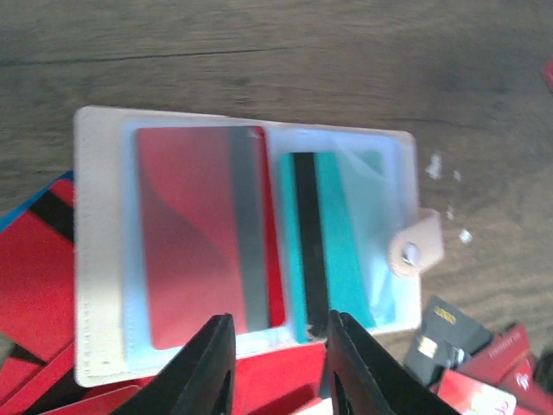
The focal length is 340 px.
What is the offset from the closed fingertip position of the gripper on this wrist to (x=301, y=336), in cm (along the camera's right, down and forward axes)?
(0.9, 2.1, 5.5)

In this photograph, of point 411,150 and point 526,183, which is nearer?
point 411,150

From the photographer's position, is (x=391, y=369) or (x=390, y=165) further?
(x=390, y=165)

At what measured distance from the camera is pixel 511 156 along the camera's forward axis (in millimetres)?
213

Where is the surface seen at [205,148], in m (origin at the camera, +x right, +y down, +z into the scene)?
(-0.031, -0.026, 0.140)

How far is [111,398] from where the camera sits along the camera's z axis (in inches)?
4.97

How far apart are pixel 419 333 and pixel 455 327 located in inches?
1.01

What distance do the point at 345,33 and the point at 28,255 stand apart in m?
0.175

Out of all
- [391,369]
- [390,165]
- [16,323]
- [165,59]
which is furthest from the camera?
[390,165]

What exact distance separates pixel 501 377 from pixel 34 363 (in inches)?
9.36

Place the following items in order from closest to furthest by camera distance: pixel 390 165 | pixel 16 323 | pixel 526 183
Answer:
1. pixel 16 323
2. pixel 390 165
3. pixel 526 183

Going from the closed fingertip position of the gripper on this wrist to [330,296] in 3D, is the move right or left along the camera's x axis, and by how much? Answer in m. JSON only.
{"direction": "right", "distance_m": 0.023}

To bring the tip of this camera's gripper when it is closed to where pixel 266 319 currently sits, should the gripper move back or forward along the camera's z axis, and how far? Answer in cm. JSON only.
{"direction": "forward", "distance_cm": 4.6}

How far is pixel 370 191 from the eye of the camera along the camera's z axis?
0.165m

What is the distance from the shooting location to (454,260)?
0.636ft

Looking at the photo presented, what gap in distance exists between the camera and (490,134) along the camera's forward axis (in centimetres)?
20.7

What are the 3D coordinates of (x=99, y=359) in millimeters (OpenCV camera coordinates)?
(-67, 56, 125)

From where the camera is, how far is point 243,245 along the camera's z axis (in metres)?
0.141

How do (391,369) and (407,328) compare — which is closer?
(391,369)

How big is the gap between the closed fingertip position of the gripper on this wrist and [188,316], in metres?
0.054

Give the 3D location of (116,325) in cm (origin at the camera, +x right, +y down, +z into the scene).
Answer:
(-6.2, 4.3, 12.7)

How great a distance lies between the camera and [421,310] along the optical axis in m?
0.184

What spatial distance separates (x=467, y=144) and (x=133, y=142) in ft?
0.599

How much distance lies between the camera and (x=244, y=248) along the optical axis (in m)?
0.141

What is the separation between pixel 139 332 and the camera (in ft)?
0.422

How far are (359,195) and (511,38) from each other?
163mm

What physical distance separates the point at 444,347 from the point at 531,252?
0.296ft
